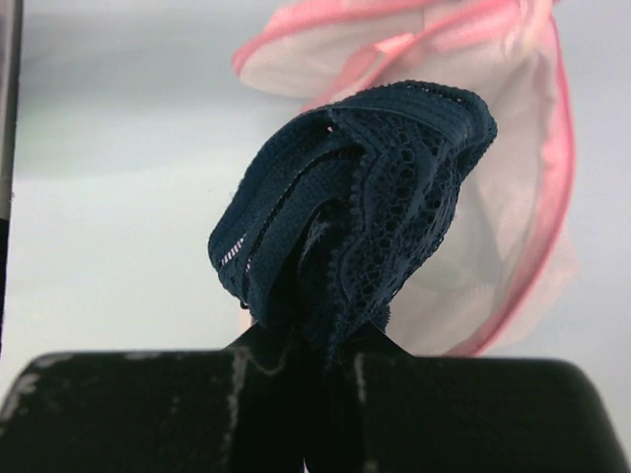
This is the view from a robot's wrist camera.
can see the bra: Yes.
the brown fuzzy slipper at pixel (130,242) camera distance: No brown fuzzy slipper in view.
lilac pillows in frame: No.
